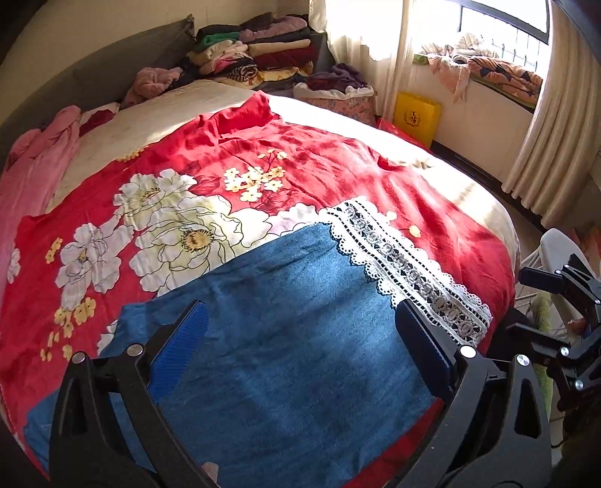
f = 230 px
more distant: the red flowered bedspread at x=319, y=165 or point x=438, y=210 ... red flowered bedspread at x=319, y=165
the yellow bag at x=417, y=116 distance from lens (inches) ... 48.5
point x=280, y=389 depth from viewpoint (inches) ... 5.9
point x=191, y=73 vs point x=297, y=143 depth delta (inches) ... 33.2
